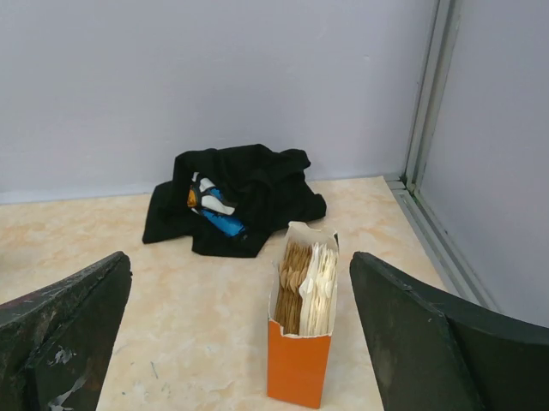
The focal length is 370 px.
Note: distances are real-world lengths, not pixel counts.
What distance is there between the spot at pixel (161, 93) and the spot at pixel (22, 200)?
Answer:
36.7cm
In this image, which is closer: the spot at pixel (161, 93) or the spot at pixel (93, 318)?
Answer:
The spot at pixel (93, 318)
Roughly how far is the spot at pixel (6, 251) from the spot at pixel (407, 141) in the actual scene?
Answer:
74.7cm
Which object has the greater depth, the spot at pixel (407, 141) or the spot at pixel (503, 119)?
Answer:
The spot at pixel (407, 141)
